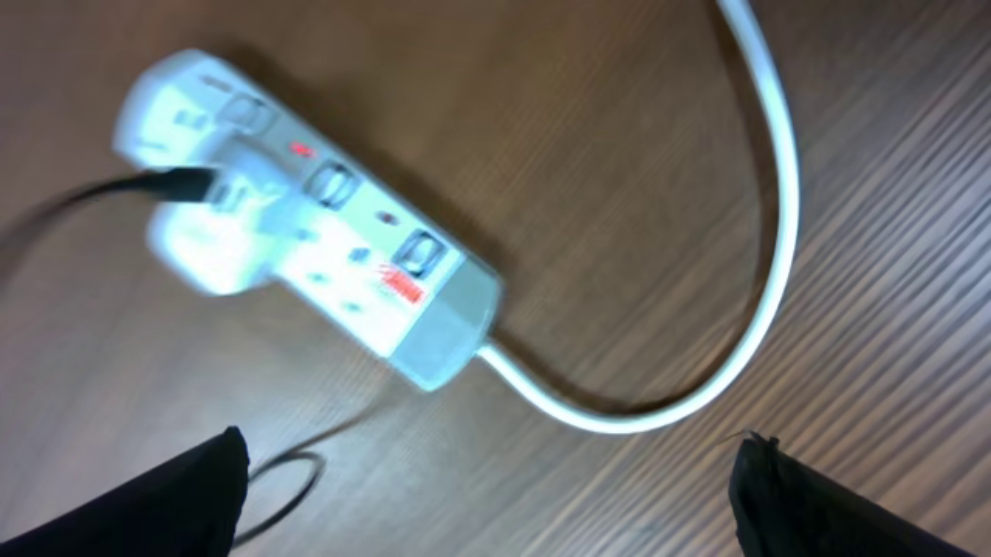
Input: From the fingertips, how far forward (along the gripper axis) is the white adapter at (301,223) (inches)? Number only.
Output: 6.2
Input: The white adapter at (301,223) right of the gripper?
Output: no
